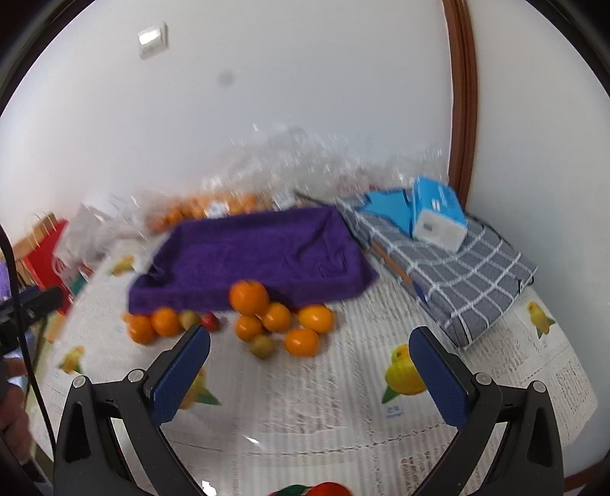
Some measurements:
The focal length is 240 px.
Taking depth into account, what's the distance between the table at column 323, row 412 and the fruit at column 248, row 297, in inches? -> 5.6
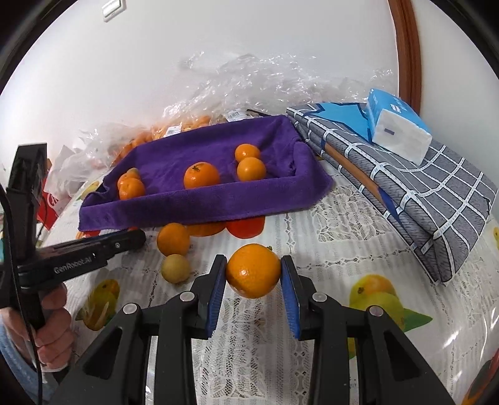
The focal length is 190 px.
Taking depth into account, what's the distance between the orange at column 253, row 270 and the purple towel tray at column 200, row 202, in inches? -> 4.2
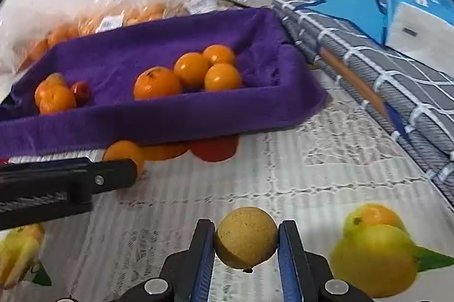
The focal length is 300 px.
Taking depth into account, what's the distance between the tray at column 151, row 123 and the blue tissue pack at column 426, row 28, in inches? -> 10.6
